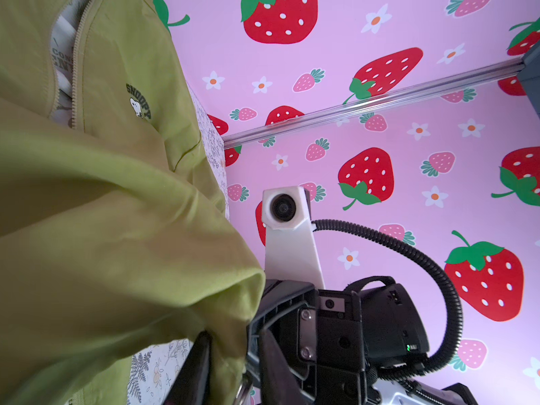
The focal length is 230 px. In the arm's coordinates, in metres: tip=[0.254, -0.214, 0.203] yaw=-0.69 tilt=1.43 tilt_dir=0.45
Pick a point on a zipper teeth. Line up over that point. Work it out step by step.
Zipper teeth: at (84, 14)
Going straight down, the gripper lands at: (234, 343)
Gap right in the picture ≈ -0.080 m
Gap up in the picture ≈ 0.304 m
Picture right, in the arm's axes = (cos(yaw), sin(yaw)) = (cos(-0.69), sin(-0.69)) = (0.771, -0.637)
Picture up, in the arm's axes = (-sin(yaw), cos(yaw)) = (0.637, 0.771)
Move = gap right · picture right + gap up · picture up = -0.080 · (0.771, -0.637) + 0.304 · (0.637, 0.771) = (0.132, 0.285) m
Target = tip + move = (0.254, -0.214) + (0.132, 0.285) = (0.386, 0.071) m
Length of the move = √(0.132² + 0.285²) = 0.314 m
Lined up already (within 0.02 m)? 0.314 ≥ 0.02, so no
